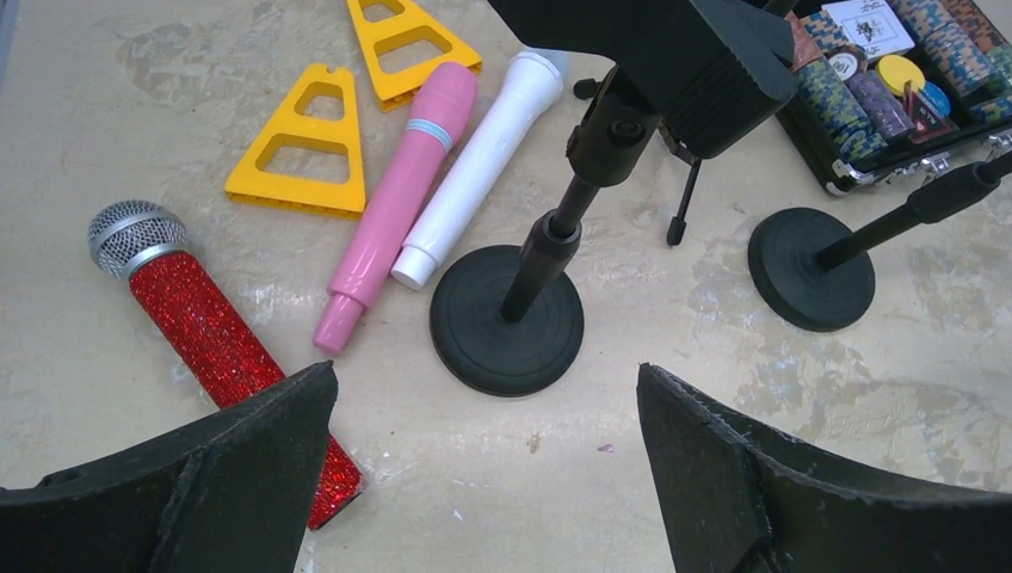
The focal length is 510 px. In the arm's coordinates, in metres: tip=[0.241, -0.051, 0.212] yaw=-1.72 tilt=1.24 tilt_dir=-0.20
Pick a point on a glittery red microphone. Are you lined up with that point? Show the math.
Glittery red microphone: pixel (135, 232)
Going straight down, the gripper lands at: (448, 444)
Offset right in the image ≈ -0.190 m
Offset up in the image ≈ 0.109 m
Image right, in the arm's axes = (cos(yaw), sin(yaw)) = (cos(-1.72), sin(-1.72)) = (-0.149, -0.989)
Image up, in the arm's axes = (-sin(yaw), cos(yaw)) = (0.989, -0.149)
Move = offset right · image right + offset up · image up = -0.190 · (-0.149, -0.989) + 0.109 · (0.989, -0.149) = (0.136, 0.172) m
New position = tip + move = (0.241, -0.051) + (0.136, 0.172) = (0.377, 0.121) m
Length of the move = √(0.136² + 0.172²) = 0.219 m
Lined up (within 0.02 m)? 0.219 ≥ 0.02, so no
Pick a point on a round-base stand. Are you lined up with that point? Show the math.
Round-base stand: pixel (507, 358)
Going straight down, the gripper lands at: (448, 444)
Offset right in the image ≈ 0.036 m
Offset up in the image ≈ 0.055 m
Image right, in the arm's axes = (cos(yaw), sin(yaw)) = (cos(-1.72), sin(-1.72)) = (-0.149, -0.989)
Image up, in the arm's axes = (-sin(yaw), cos(yaw)) = (0.989, -0.149)
Move = offset right · image right + offset up · image up = 0.036 · (-0.149, -0.989) + 0.055 · (0.989, -0.149) = (0.049, -0.044) m
New position = tip + move = (0.241, -0.051) + (0.049, -0.044) = (0.290, -0.095) m
Length of the move = √(0.049² + (-0.044)²) = 0.066 m
Lined up (within 0.02 m)? 0.066 ≥ 0.02, so no
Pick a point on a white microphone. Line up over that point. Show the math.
White microphone: pixel (538, 66)
Going straight down, the gripper lands at: (448, 444)
Offset right in the image ≈ 0.053 m
Offset up in the image ≈ 0.280 m
Image right, in the arm's axes = (cos(yaw), sin(yaw)) = (cos(-1.72), sin(-1.72)) = (-0.149, -0.989)
Image up, in the arm's axes = (-sin(yaw), cos(yaw)) = (0.989, -0.149)
Move = offset right · image right + offset up · image up = 0.053 · (-0.149, -0.989) + 0.280 · (0.989, -0.149) = (0.269, -0.094) m
New position = tip + move = (0.241, -0.051) + (0.269, -0.094) = (0.510, -0.145) m
Length of the move = √(0.269² + (-0.094)²) = 0.285 m
Lined up before moving (within 0.02 m)? 0.285 ≥ 0.02, so no
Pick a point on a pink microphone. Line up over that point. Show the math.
Pink microphone: pixel (448, 94)
Going straight down, the gripper lands at: (448, 444)
Offset right in the image ≈ -0.016 m
Offset up in the image ≈ 0.244 m
Image right, in the arm's axes = (cos(yaw), sin(yaw)) = (cos(-1.72), sin(-1.72)) = (-0.149, -0.989)
Image up, in the arm's axes = (-sin(yaw), cos(yaw)) = (0.989, -0.149)
Move = offset right · image right + offset up · image up = -0.016 · (-0.149, -0.989) + 0.244 · (0.989, -0.149) = (0.244, -0.021) m
New position = tip + move = (0.241, -0.051) + (0.244, -0.021) = (0.485, -0.072) m
Length of the move = √(0.244² + (-0.021)²) = 0.245 m
Lined up before moving (within 0.02 m)? 0.245 ≥ 0.02, so no
